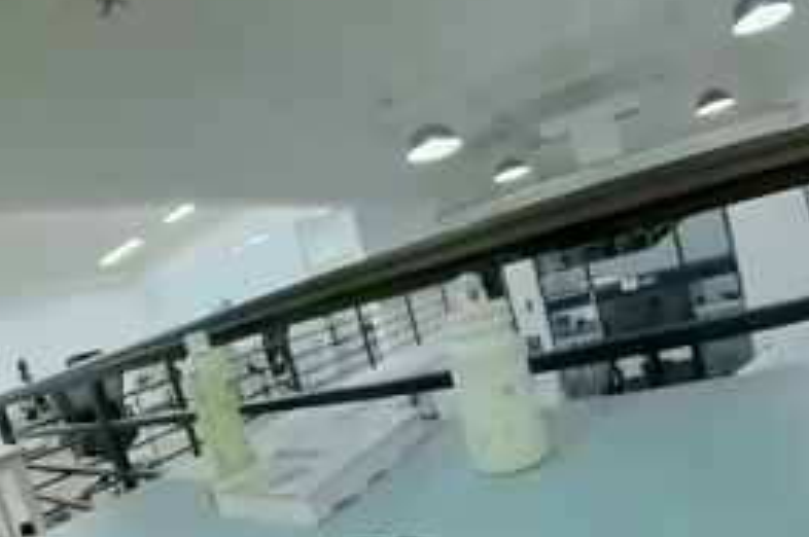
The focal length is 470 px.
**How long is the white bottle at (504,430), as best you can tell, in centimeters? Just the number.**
18.0

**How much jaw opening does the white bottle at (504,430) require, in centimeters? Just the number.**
7.1

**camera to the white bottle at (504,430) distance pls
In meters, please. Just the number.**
0.433

